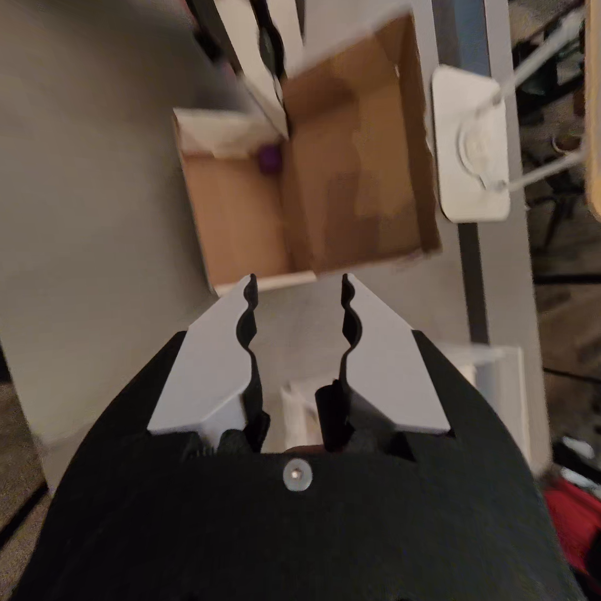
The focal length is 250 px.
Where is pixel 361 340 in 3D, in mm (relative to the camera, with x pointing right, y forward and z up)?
(21, 88, -14)

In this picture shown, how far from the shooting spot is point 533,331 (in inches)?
19.44

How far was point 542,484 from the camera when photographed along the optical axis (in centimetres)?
184.5

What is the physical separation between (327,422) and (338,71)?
0.811 feet

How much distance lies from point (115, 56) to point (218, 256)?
0.205m

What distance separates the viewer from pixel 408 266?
0.377m

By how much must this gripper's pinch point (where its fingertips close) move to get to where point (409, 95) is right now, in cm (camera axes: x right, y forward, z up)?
(8.2, 3.8, 14.0)

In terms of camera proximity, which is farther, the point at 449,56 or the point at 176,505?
the point at 449,56

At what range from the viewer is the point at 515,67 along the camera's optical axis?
4.800 feet

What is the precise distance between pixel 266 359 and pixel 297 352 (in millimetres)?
40

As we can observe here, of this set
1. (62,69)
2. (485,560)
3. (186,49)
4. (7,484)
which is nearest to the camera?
(485,560)

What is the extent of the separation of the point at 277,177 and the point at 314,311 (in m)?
0.167

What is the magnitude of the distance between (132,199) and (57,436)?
0.234 metres

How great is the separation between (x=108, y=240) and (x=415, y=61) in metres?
0.291

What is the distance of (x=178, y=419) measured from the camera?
63 millimetres

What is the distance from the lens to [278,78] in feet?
0.732

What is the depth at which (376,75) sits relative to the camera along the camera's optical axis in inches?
8.00

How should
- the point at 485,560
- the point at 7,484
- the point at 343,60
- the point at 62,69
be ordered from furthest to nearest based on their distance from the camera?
the point at 7,484 > the point at 62,69 > the point at 343,60 > the point at 485,560

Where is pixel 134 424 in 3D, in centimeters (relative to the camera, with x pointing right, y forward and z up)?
(-4.1, 6.2, -3.0)

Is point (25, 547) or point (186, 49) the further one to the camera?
point (25, 547)

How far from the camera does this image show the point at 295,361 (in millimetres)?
316

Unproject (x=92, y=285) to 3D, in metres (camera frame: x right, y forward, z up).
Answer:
(-0.198, 0.240, 0.014)

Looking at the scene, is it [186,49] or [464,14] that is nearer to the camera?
[186,49]

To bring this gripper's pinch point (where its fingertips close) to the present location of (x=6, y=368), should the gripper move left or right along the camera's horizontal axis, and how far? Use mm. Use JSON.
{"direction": "left", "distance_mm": 381}

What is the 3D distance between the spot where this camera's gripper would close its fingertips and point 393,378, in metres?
0.091

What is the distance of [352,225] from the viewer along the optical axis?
241 millimetres

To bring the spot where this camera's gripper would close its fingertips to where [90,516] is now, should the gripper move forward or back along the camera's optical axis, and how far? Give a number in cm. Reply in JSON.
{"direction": "back", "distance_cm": 10.6}
